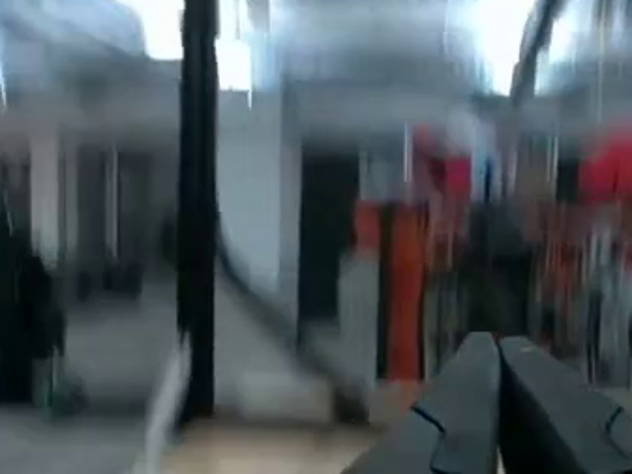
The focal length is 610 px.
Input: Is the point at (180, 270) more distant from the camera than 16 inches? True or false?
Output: True
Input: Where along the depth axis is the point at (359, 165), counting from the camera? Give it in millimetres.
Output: Around 2874 millimetres.
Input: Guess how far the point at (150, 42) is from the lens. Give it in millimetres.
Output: Somewhere near 2801 millimetres.
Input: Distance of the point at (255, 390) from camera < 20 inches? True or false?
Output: False
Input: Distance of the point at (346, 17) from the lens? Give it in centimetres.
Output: About 283.9 centimetres from the camera.
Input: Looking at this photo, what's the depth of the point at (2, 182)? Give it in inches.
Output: 116.6 inches or so.
